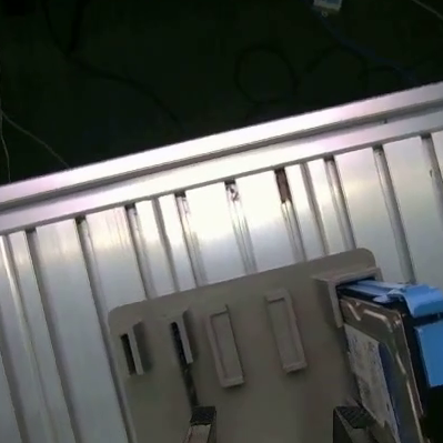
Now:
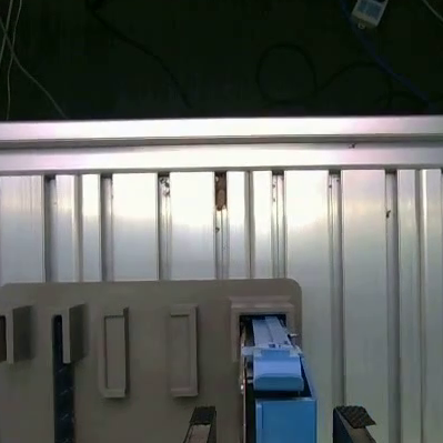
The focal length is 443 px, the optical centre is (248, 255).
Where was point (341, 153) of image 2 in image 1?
[378, 130]
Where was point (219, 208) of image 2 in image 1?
[283, 201]
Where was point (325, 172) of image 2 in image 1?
[370, 149]
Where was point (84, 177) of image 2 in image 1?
[161, 199]
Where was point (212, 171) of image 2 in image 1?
[272, 169]
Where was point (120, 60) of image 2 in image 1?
[105, 96]
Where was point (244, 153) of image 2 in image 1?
[296, 148]
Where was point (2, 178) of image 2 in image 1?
[89, 216]
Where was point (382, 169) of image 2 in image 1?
[418, 135]
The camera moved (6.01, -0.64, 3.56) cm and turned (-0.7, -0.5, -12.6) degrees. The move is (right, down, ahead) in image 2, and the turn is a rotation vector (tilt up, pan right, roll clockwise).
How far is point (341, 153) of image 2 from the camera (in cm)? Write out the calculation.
Match in image 1: (378, 130)
Lens distortion: small
Corrected for the turn = (378, 130) rotated by (0.7, 0.5, 12.6) degrees = (408, 156)
Parallax in x = 408 - 341 = 67 px
Pixels from centre = 408 - 248 = 160 px
Depth = (focal length · move right - pixels from centre · move ahead) / parallax = (443 · 6.01 - 160 · 3.56) / 67 = (2662.43 - 569.6) / 67 = 2092.83 / 67 = 31.2 cm
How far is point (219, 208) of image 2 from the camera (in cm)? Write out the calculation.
Match in image 1: (283, 201)
Lens distortion: small
Corrected for the turn = (283, 201) rotated by (0.7, 0.5, 12.6) degrees = (298, 205)
Parallax in x = 298 - 219 = 79 px
Pixels from centre = 298 - 248 = 50 px
Depth = (focal length · move right - pixels from centre · move ahead) / parallax = (443 · 6.01 - 50 · 3.56) / 79 = (2662.43 - 178) / 79 = 2484.43 / 79 = 31.4 cm
